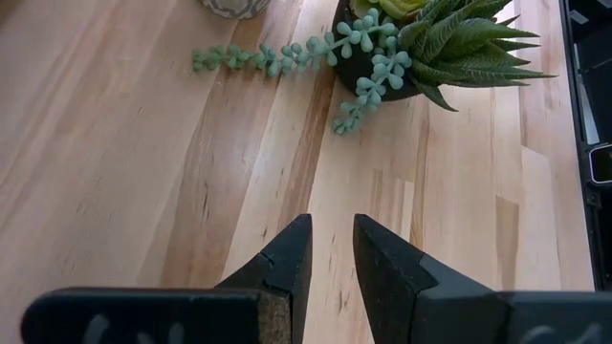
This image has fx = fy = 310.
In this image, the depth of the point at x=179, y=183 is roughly 190 mm.
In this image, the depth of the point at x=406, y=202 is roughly 251 mm.
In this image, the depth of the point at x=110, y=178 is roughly 177 mm.
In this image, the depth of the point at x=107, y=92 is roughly 189 mm.
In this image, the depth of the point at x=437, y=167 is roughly 274 mm.
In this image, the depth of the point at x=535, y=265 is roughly 287 mm.
